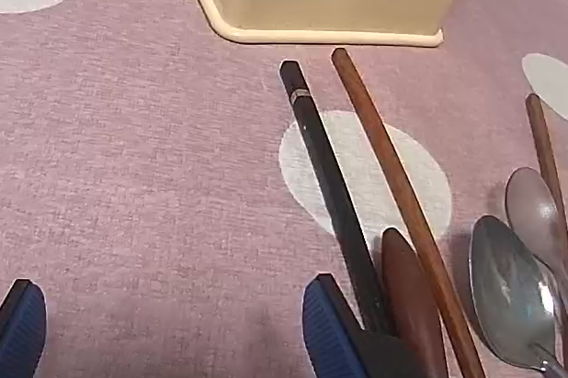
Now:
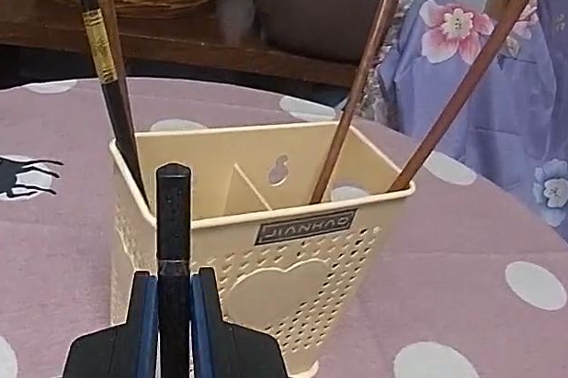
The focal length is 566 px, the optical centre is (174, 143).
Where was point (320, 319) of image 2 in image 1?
out of view
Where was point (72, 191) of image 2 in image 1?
out of view
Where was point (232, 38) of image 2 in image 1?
out of view
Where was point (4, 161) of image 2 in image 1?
out of view
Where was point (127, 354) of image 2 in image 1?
on the gripper
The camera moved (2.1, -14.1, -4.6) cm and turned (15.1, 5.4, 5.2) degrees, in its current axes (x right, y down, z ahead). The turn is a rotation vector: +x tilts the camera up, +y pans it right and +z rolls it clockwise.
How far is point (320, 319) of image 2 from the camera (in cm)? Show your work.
Match in image 1: out of view, so can't triangulate
Estimated depth ≈ 30.3 cm
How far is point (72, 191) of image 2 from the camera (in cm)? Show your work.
Match in image 1: out of view, so can't triangulate
Estimated depth ≈ 47.9 cm
